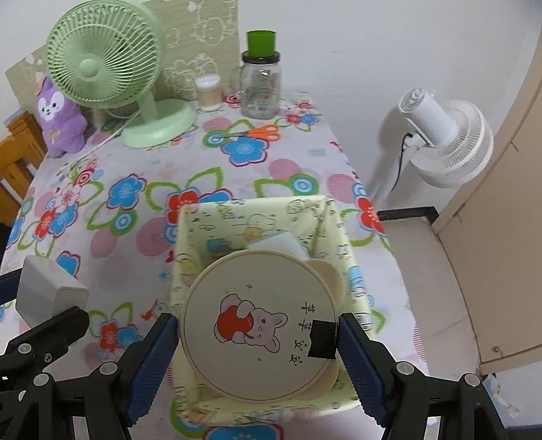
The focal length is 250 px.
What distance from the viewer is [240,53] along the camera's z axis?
49.1cm

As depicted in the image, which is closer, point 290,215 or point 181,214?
point 181,214

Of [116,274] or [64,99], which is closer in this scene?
[116,274]

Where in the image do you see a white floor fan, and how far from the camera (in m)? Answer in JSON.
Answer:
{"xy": [448, 143], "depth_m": 0.529}

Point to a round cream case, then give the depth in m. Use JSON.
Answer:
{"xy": [259, 324], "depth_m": 0.105}

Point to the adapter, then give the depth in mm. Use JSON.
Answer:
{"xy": [49, 291], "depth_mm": 86}

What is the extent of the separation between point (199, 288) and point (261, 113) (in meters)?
0.447

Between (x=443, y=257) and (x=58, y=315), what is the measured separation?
1508 millimetres

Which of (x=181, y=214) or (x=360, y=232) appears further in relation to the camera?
(x=360, y=232)

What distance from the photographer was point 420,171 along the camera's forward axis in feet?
2.008

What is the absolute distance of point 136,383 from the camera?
0.059m

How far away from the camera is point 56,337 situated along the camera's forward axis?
7.8 cm

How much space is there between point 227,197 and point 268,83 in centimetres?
24.5

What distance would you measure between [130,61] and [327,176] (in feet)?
1.176

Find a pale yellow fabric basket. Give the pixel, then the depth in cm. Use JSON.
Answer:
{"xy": [255, 205], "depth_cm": 24.4}

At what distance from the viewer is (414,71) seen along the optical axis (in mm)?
560

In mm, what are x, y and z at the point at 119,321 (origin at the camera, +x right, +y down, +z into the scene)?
(-189, 122, 256)

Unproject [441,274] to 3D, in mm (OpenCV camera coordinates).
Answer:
(904, 254, 1091)

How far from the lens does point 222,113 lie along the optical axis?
0.515 meters

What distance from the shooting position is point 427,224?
127.0cm

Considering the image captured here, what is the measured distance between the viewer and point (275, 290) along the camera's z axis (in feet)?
0.361
